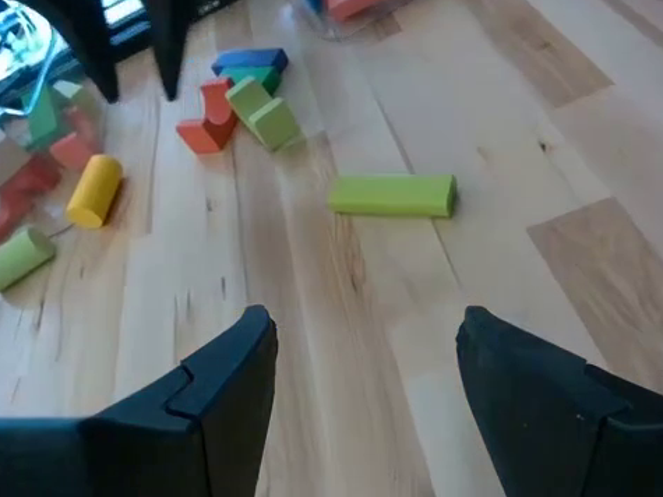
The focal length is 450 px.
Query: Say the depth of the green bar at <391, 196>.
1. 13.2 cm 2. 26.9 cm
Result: 2
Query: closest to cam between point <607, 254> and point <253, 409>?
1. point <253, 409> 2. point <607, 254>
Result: 1
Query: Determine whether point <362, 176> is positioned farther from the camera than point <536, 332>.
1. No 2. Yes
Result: 2
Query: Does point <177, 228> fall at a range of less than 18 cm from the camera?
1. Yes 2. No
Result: 2
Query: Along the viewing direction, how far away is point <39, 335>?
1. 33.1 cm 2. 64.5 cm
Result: 1
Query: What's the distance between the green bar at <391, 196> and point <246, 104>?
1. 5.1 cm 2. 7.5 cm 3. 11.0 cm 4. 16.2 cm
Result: 4
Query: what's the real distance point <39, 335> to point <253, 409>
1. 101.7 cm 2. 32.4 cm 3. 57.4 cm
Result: 2
